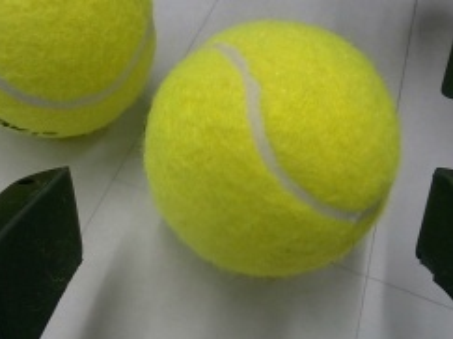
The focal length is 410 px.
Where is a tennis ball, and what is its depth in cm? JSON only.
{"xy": [271, 140], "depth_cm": 8.2}
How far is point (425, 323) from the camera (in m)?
0.134
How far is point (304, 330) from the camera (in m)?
0.126
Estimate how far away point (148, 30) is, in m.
0.119
